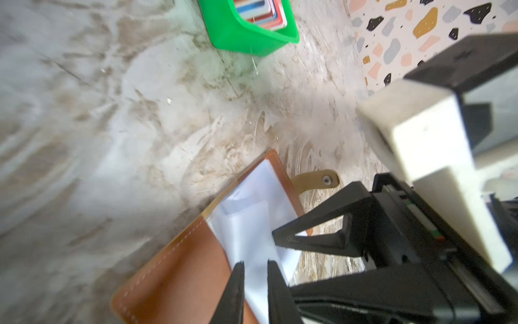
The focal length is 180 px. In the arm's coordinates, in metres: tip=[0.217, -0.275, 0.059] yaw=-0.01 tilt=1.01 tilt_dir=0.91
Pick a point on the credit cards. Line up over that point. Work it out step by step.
Credit cards: at (260, 11)
Where the gripper would land: (210, 259)
Gap right in the picture ≈ 0.015 m
Gap up in the picture ≈ 0.195 m
Picture right, in the arm's axes = (cos(yaw), sin(yaw)) = (cos(-0.01), sin(-0.01)) = (1.000, -0.010)
Picture up, in the arm's axes = (-sin(yaw), cos(yaw)) = (0.010, 1.000)
Move = gap right × picture right + gap up × picture up = 0.015 × (1.000, -0.010) + 0.195 × (0.010, 1.000) = (0.017, 0.195) m
Goal = tip + move = (0.217, -0.275) + (0.017, 0.195) = (0.234, -0.080) m
Distance to move = √(0.017² + 0.195²) = 0.196 m
Already lined up (within 0.02 m)? 0.196 ≥ 0.02, so no
